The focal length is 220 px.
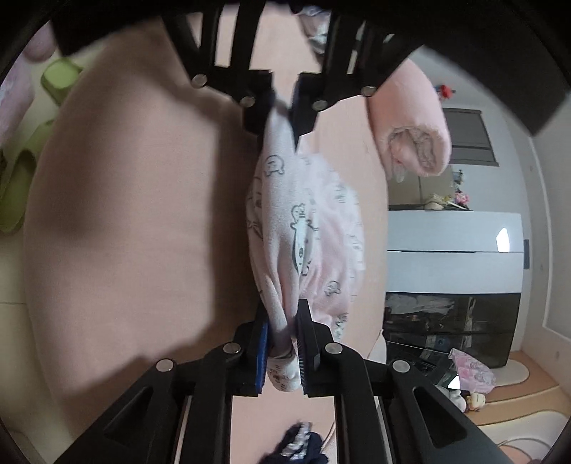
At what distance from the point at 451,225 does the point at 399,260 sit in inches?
23.79

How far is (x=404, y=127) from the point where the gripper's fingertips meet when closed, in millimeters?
978

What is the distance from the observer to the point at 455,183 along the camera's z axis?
5.355 feet

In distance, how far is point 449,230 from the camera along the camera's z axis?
154.6 centimetres

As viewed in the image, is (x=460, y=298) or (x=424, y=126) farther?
(x=460, y=298)

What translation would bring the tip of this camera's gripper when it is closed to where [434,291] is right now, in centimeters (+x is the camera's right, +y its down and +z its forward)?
(134.5, 36.6, 147.8)

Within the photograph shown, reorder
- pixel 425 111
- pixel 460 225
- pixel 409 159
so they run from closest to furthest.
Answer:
pixel 425 111
pixel 409 159
pixel 460 225

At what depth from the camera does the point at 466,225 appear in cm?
146.0

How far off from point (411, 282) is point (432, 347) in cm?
68.3

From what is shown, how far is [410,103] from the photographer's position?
0.658 metres

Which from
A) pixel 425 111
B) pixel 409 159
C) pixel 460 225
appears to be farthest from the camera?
pixel 460 225

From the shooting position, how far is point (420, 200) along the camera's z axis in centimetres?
170.7

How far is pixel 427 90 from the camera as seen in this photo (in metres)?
0.648

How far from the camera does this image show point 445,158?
2.868 feet

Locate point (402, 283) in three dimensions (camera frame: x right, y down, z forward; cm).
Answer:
(107.3, 33.5, 176.3)

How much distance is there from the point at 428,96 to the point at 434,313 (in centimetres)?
176.9

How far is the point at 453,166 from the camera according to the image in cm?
163.6

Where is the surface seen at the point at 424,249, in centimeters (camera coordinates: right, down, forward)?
(124.5, 2.4, 166.8)

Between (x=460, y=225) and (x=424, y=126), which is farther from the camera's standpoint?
(x=460, y=225)

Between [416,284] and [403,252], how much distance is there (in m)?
0.320

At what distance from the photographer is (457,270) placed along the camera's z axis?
4.919 feet

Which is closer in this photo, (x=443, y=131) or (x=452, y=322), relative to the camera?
(x=443, y=131)

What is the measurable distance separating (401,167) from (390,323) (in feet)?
4.700

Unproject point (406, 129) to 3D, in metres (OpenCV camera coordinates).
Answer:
(0.575, -0.553, 0.808)

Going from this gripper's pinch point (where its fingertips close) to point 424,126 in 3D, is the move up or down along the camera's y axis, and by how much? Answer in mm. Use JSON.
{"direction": "up", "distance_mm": 560}

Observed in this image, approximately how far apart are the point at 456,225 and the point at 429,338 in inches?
42.09
